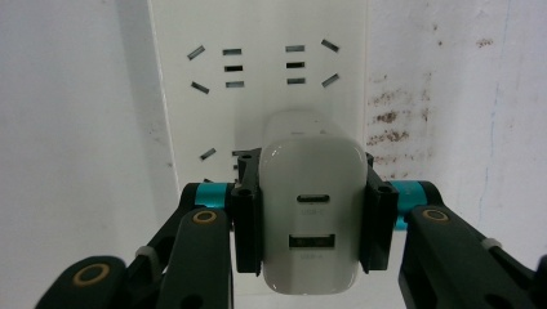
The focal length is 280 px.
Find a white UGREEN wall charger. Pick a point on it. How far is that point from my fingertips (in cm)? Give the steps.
Where the fingertips would meet: pixel (295, 170), depth ~ 11.2 cm
White UGREEN wall charger: pixel (314, 165), depth ~ 7.9 cm
Forward = object depth - fingertip depth = 7.9 - 11.2 = -3.3 cm
Right of the fingertips ~ 0.3 cm
Down from the fingertips ~ -0.3 cm
Distance = sqrt(forward**2 + right**2 + down**2) = sqrt((-3.3)**2 + 0.3**2 + (-0.3)**2) = 3.3 cm
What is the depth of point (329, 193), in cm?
8.2
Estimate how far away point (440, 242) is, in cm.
6.1
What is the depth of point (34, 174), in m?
0.151
